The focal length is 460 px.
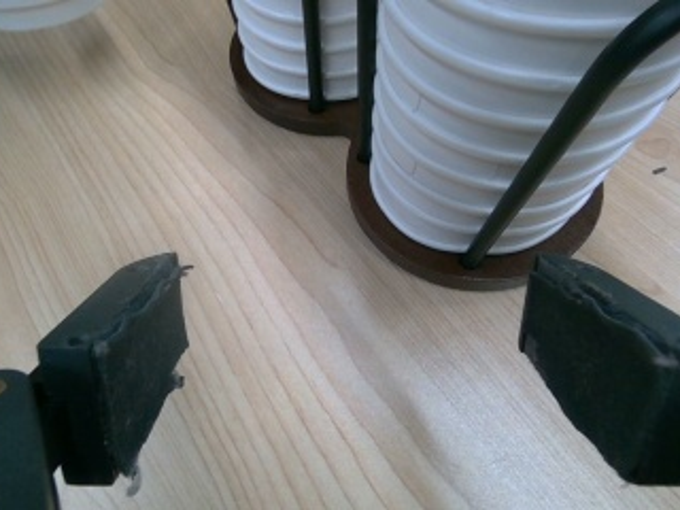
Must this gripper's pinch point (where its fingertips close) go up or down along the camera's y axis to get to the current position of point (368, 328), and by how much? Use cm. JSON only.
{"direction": "down", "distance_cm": 2.3}

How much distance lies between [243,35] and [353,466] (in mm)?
189

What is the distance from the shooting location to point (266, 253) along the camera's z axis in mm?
200

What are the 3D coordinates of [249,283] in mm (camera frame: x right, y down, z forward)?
(-38, 12, 194)

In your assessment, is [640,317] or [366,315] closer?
[640,317]

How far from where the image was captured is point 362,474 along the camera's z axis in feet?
0.526

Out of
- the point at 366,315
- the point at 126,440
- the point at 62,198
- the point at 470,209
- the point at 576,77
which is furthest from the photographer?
the point at 62,198

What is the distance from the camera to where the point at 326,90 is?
21.3 centimetres

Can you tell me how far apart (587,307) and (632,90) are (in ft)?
0.208

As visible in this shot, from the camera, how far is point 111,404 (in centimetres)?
6.4

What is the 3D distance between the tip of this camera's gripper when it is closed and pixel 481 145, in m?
0.054

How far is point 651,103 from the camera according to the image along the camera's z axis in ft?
0.395

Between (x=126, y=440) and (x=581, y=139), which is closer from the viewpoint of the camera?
(x=126, y=440)

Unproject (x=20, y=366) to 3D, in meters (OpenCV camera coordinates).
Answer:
(-0.131, 0.046, 0.180)

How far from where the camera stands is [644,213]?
204 millimetres

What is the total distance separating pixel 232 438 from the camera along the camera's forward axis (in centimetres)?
16.6

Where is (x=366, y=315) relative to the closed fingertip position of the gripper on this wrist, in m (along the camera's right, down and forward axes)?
(0.008, 0.018, 0.074)

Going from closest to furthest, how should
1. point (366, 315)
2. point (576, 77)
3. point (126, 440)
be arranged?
point (126, 440)
point (576, 77)
point (366, 315)

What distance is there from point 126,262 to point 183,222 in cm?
3.1

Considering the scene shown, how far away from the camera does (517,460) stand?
0.161m

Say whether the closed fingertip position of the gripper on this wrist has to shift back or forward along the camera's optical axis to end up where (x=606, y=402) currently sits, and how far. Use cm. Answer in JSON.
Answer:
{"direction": "back", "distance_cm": 3.8}

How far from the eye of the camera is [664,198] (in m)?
0.207

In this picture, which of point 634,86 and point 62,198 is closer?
point 634,86

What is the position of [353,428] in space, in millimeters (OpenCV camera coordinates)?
(5, 63, 167)

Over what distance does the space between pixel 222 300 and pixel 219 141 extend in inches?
3.39

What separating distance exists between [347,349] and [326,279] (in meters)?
0.031

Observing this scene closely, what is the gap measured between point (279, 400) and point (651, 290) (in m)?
0.152
